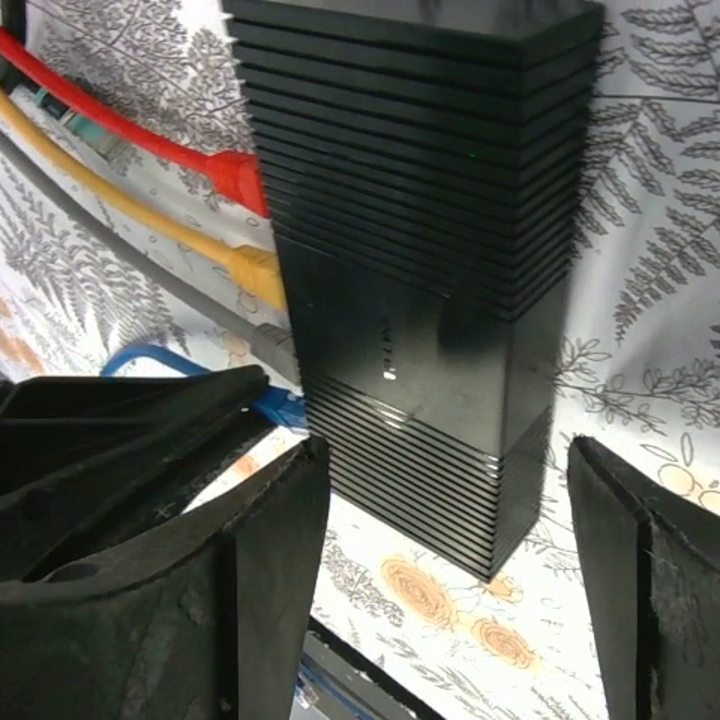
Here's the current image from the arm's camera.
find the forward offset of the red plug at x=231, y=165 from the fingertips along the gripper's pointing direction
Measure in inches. About 2.7 inches
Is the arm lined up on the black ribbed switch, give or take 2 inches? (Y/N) N
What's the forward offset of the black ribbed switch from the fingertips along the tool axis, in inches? About 0.8 inches
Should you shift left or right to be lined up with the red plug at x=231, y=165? Left
